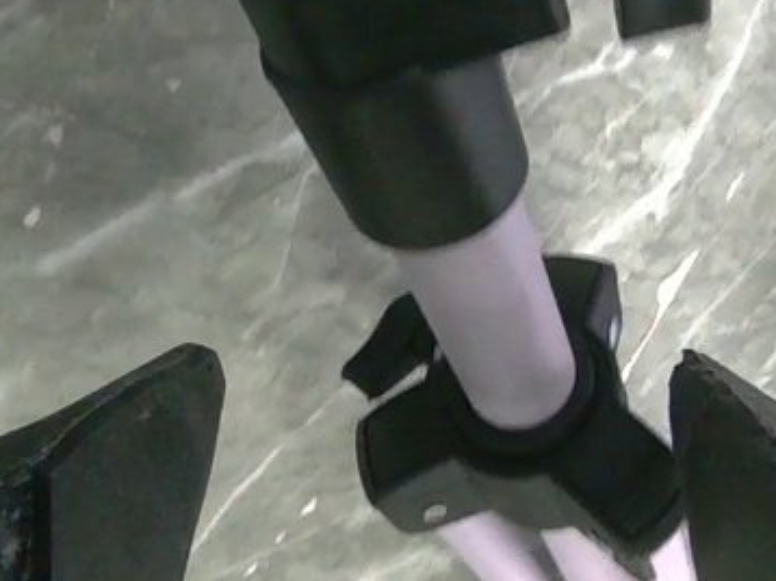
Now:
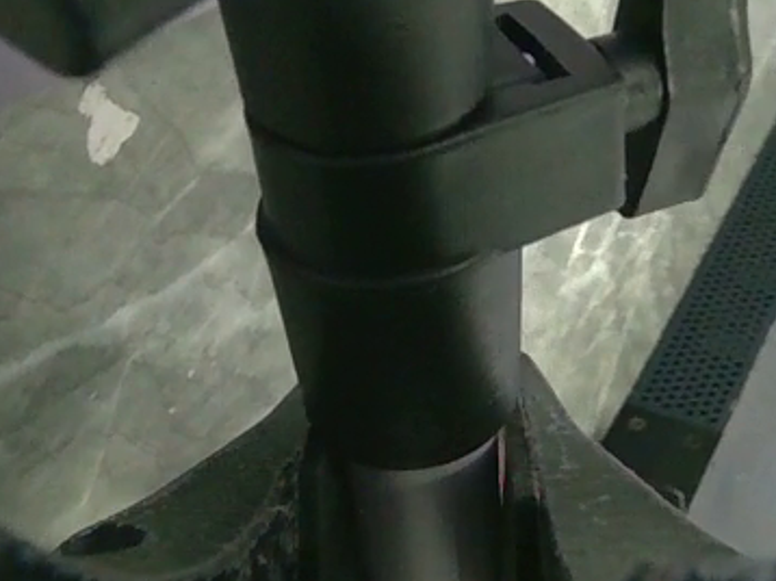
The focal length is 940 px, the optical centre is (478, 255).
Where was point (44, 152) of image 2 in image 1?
[213, 4]
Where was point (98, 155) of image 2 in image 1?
hidden
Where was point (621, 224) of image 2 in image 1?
out of view
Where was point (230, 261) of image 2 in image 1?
hidden
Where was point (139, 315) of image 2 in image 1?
hidden
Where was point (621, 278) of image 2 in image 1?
out of view
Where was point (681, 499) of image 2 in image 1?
out of view
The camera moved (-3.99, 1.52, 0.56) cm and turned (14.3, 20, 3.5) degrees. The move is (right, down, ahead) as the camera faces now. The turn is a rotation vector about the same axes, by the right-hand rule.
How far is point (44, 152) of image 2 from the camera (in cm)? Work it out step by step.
Match in image 1: (213, 4)
Lens distortion: small
With the camera's turn undone = (213, 4) rotated by (-14.3, -20, -3.5) degrees = (-192, 253)
Parallax in x = -192 - 44 = -236 px
Pixels from centre = -192 - 478 = -670 px
Depth = (focal length * move right - pixels from centre * move ahead) / parallax = (940 * (-3.99) - (-670) * 0.56) / (-236) = (-3750.6 - (-375.2)) / (-236) = -3375.4 / (-236) = 14.3 cm
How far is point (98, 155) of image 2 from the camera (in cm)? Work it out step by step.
Match in image 1: hidden, so can't triangulate
Depth by eye ≈ 15.3 cm
